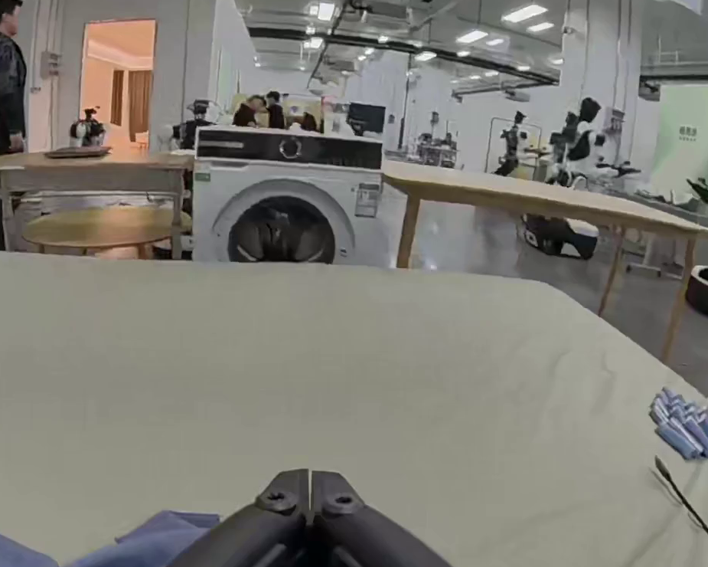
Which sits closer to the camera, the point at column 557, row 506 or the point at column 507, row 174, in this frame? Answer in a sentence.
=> The point at column 557, row 506 and the point at column 507, row 174 differ in depth, and the closer of them is the point at column 557, row 506.
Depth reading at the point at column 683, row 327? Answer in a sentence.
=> Seen from the camera, the point at column 683, row 327 lies at a depth of 8.3 ft.
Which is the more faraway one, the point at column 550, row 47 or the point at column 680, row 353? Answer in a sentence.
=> In terms of distance to the camera, between the point at column 550, row 47 and the point at column 680, row 353 the larger belongs to the point at column 550, row 47.
